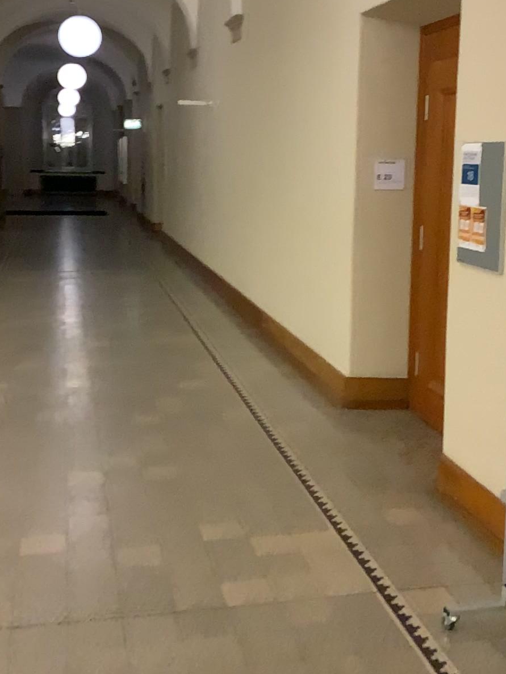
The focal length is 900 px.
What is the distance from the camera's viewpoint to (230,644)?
3346 mm

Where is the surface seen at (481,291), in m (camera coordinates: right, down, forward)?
(1.09, -0.22, 4.27)

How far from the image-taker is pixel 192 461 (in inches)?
200

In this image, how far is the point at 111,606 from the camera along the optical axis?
3590 millimetres

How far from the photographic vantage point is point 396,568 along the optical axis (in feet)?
12.9

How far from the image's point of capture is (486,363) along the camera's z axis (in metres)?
4.29

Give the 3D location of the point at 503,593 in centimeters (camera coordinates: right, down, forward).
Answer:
(100, 102, 372)

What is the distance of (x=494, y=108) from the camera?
4036 mm

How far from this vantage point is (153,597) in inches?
144

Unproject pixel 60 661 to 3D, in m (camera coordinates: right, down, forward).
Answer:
(-0.65, 1.09, 3.21)

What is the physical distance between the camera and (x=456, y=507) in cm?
449

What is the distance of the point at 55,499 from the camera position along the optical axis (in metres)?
4.55
